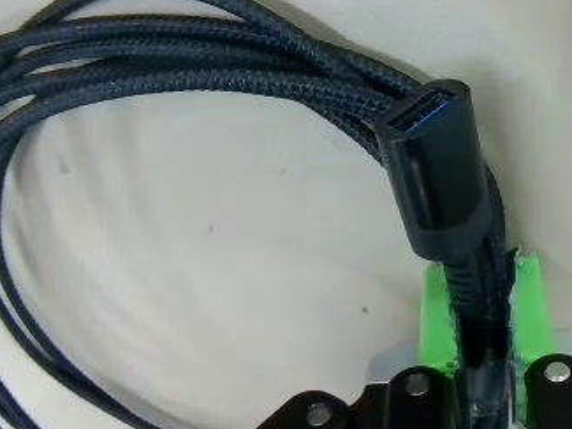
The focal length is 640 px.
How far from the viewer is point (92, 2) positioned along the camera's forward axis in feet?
0.457

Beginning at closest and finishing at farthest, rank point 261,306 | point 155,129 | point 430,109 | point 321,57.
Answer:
1. point 430,109
2. point 321,57
3. point 155,129
4. point 261,306

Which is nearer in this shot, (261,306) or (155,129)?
(155,129)

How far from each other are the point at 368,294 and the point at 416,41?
68mm

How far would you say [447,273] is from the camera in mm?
130

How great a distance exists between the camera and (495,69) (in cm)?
12.6

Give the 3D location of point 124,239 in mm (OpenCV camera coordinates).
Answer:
(-45, 7, 175)

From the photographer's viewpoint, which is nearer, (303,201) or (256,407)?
(303,201)

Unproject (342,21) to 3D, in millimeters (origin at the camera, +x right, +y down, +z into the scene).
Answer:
(11, -40, 129)

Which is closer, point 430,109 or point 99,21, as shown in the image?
point 430,109

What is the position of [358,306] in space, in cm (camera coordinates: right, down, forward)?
(1.9, 2.5, 16.8)

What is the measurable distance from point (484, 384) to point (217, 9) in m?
0.106

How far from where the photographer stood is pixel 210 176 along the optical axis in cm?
15.7

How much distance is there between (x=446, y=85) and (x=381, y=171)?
0.127 feet

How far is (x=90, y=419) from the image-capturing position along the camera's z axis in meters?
0.227

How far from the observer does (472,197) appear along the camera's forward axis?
0.116 m

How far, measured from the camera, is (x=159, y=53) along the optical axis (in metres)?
0.137

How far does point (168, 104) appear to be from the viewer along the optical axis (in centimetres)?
14.9

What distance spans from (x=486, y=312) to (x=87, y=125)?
10.7 centimetres

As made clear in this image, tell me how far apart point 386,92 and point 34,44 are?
8.7 centimetres

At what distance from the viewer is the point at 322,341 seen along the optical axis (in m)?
0.178

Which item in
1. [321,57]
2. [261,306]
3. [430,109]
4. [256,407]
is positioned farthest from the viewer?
[256,407]

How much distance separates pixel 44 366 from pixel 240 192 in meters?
0.106
